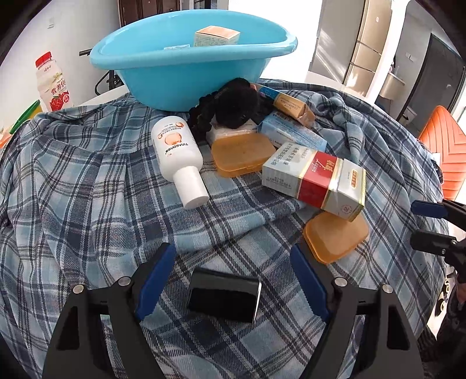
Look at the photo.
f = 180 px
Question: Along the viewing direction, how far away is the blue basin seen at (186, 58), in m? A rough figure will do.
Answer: Approx. 0.11 m.

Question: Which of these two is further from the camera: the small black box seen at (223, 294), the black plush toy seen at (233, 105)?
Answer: The black plush toy.

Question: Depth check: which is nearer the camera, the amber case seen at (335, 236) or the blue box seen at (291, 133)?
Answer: The amber case.

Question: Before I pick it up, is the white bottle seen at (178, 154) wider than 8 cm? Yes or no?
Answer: No.

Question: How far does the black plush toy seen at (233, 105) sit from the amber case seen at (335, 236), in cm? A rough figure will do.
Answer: Approx. 15 cm.

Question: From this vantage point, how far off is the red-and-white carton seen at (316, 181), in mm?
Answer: Approx. 126 mm.

